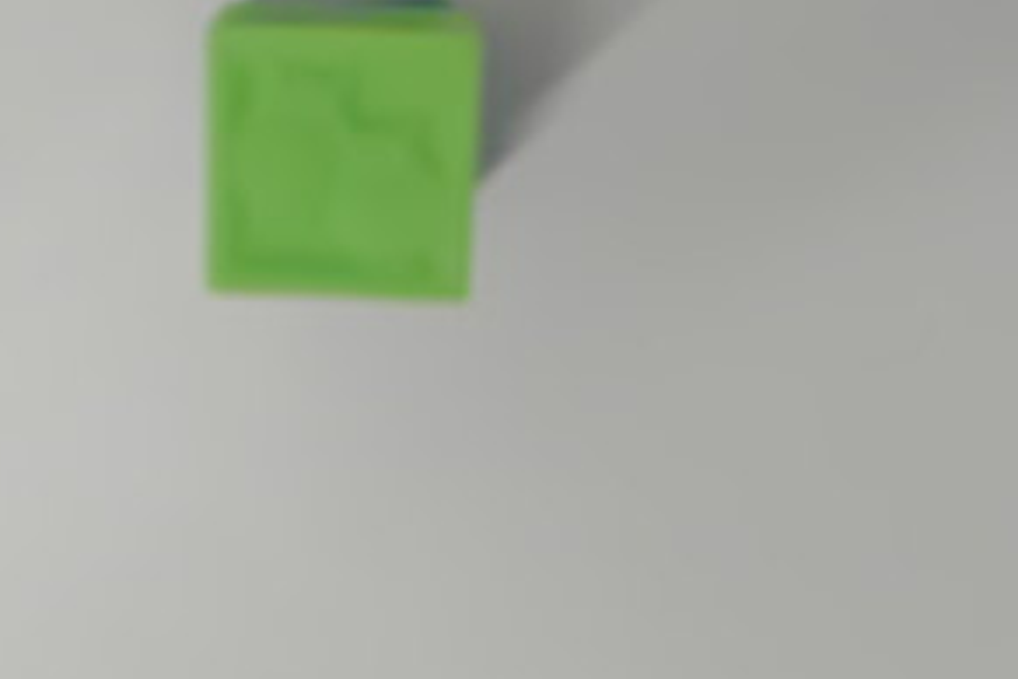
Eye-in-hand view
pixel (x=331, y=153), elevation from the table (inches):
4.0
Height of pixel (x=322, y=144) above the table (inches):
4.0
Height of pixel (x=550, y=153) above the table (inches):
0.0
